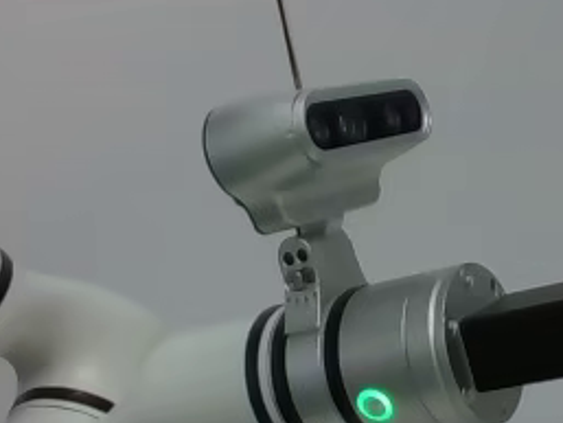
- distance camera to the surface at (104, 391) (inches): 21
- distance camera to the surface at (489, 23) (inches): 33
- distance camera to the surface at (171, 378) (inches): 21
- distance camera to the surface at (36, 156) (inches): 32
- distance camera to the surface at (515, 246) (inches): 33
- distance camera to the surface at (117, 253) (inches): 33
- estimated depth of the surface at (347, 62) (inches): 33
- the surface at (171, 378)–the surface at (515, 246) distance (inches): 15
